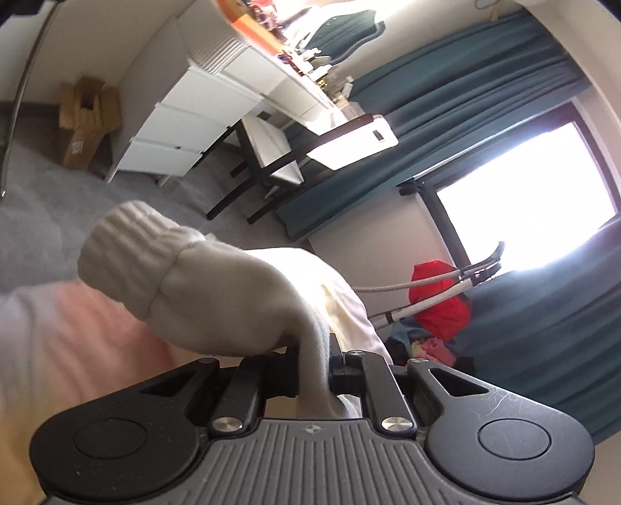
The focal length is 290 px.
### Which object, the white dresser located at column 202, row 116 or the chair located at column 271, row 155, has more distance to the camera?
The chair is more distant.

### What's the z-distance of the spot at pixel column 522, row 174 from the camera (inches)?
Approximately 55.1 in.

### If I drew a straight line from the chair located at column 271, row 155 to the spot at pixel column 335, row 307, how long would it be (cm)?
It comes to 95.0 cm.

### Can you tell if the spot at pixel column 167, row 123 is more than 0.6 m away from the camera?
yes

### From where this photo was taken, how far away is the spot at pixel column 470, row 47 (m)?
About 1.211 m.

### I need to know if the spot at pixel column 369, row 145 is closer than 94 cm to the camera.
no

